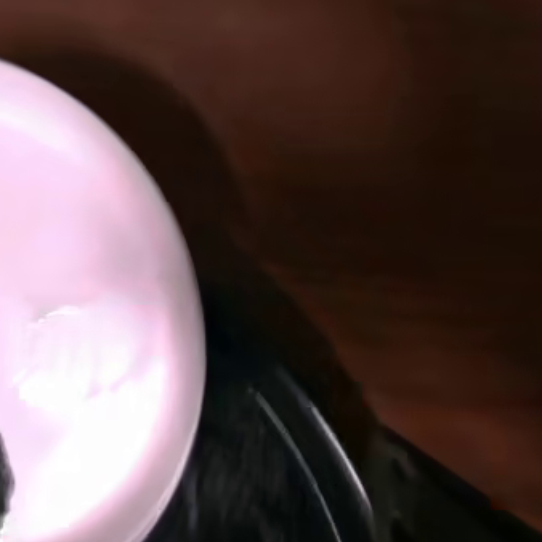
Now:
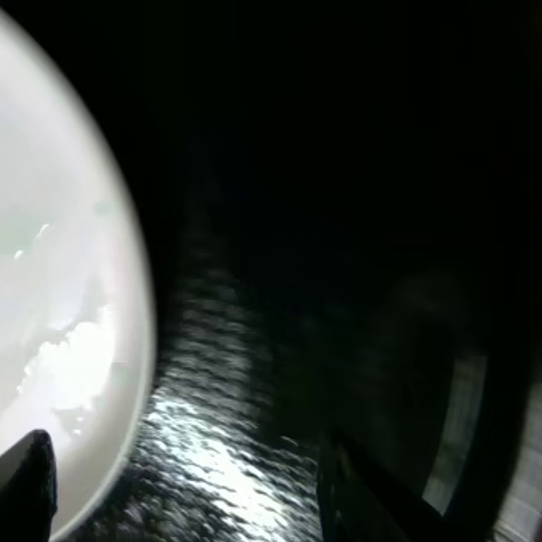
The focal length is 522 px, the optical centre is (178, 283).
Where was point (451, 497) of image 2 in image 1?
out of view
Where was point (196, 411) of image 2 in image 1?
out of view
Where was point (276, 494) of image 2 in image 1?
out of view
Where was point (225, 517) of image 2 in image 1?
out of view
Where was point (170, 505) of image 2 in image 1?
out of view
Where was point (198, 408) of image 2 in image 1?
out of view
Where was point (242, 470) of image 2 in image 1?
out of view
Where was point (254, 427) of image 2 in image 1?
out of view
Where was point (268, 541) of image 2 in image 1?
out of view
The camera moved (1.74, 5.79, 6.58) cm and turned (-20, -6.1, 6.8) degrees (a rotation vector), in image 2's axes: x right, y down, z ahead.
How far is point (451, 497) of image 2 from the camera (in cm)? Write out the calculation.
Same point in image 1: out of view, so can't triangulate
Depth ≈ 14.5 cm
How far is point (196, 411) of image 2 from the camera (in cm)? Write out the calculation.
Same point in image 1: out of view, so can't triangulate
Depth ≈ 15.3 cm
